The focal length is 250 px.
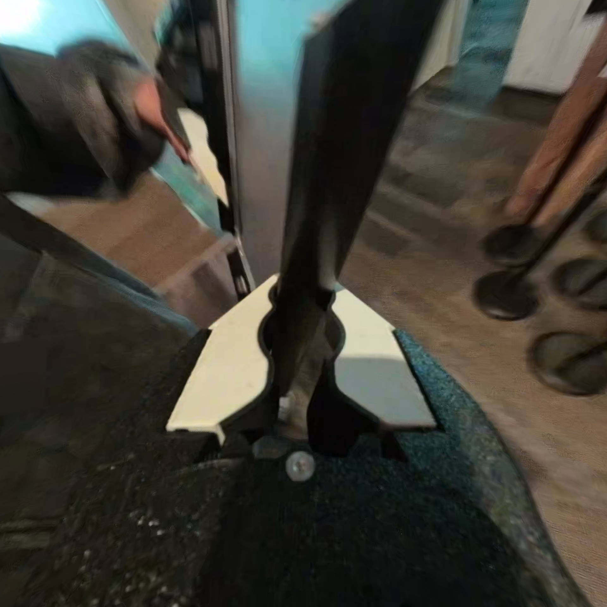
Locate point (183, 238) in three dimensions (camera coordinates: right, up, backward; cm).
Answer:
(-79.7, 42.8, -168.7)

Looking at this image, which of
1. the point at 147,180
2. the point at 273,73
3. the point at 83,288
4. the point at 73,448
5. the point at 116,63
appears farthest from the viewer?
the point at 147,180

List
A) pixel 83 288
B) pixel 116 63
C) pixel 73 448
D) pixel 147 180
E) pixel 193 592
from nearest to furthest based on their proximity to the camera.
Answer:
pixel 193 592, pixel 73 448, pixel 83 288, pixel 116 63, pixel 147 180

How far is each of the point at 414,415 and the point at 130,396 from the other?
0.934ft

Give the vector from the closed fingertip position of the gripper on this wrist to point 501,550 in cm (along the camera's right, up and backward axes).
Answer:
(3.3, -5.5, 11.1)

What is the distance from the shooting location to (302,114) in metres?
0.061

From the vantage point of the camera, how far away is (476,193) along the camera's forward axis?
1.457 metres

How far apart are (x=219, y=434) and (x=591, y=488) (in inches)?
52.45

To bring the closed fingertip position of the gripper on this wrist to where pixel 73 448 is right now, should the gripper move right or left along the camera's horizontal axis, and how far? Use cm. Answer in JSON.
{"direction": "left", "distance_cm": 18.1}

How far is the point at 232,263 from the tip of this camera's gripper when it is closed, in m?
0.220

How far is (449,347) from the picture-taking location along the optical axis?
1.121 metres

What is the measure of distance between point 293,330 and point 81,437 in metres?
0.214

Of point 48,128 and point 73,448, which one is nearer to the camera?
point 73,448

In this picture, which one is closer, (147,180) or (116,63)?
(116,63)

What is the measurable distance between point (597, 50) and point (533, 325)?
91.4cm

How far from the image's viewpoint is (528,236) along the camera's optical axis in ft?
3.973

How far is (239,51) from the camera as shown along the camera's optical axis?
17.7cm

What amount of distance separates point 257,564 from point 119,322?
307 mm

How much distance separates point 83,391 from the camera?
221 millimetres

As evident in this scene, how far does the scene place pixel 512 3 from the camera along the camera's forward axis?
229.2 cm

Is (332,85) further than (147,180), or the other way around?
(147,180)

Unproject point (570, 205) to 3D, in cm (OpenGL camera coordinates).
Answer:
(132.0, 48.4, -126.1)

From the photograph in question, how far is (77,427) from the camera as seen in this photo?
8.17 inches

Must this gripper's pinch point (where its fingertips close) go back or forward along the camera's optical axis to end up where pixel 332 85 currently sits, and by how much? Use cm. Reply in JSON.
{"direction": "back", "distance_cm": 9.9}

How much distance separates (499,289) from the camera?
114.2 centimetres

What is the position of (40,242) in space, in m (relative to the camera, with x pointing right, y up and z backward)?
(-0.269, 0.062, -0.261)

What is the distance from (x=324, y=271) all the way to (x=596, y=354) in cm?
123.9
